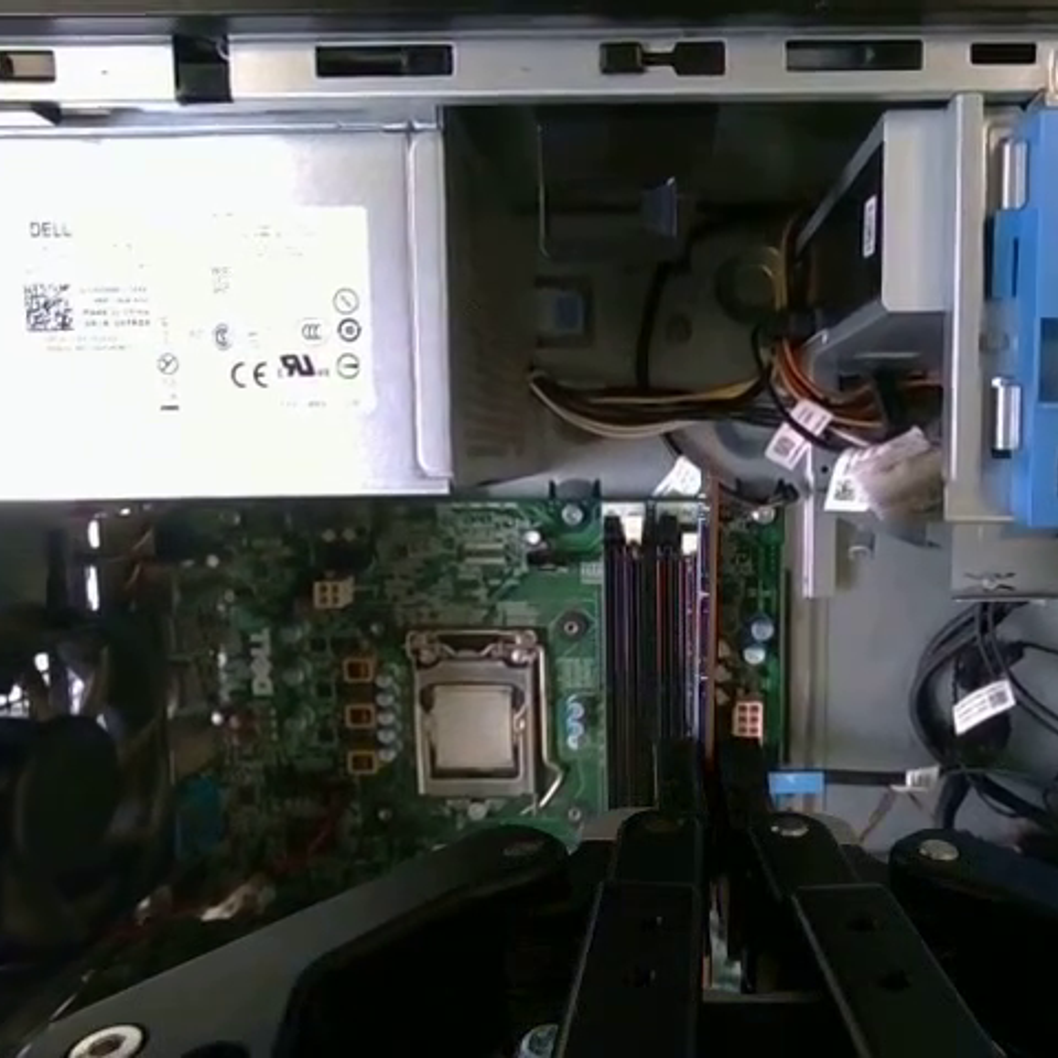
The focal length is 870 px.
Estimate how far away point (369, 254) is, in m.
0.184
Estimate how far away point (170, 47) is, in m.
0.170
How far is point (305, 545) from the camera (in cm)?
33.5
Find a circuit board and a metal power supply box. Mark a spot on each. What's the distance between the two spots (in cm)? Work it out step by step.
Circuit board: at (391, 660), depth ≈ 33.8 cm
Metal power supply box: at (181, 314), depth ≈ 18.5 cm
Offset in the image plane ≈ 9.5 cm
Depth offset = 33.8 - 18.5 = 15.3 cm
Distance = √(offset in the image plane² + depth offset²) = √(9.5² + 15.3²) = 18.0 cm
